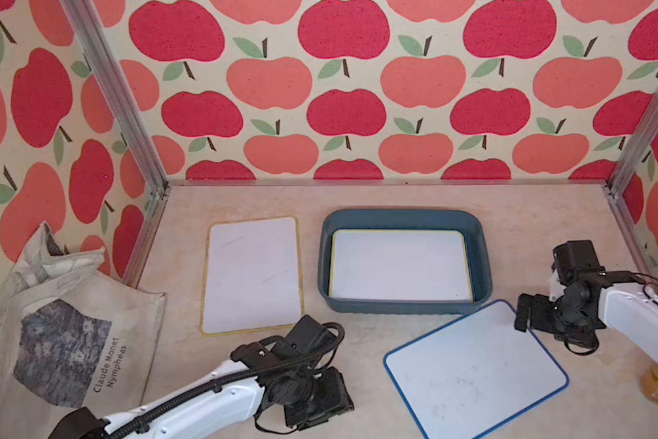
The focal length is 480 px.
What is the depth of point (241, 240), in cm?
111.7
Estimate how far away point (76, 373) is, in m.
0.837
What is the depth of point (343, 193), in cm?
121.3
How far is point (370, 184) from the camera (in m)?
1.262
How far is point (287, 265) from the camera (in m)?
1.076
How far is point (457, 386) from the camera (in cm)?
89.5
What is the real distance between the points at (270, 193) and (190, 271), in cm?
28.1
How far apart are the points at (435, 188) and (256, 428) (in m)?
0.745
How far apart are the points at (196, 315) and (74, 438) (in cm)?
56.5
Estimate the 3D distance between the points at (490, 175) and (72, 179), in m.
0.963
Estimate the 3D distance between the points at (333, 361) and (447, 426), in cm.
27.8
